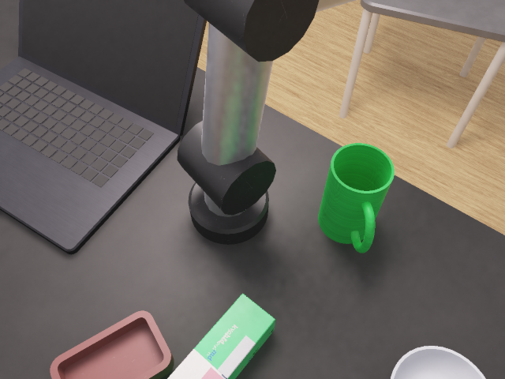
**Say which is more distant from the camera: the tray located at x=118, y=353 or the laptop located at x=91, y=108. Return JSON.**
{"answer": "laptop"}

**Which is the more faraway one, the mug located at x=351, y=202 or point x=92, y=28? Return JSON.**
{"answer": "point x=92, y=28"}

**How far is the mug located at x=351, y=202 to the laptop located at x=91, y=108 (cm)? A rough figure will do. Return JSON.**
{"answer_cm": 42}

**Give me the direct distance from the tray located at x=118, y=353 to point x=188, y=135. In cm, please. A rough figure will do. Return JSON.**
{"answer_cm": 25}

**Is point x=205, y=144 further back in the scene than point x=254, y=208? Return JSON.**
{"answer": false}

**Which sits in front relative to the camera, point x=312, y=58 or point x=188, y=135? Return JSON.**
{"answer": "point x=188, y=135"}

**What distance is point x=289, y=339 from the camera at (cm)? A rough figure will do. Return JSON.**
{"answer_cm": 50}

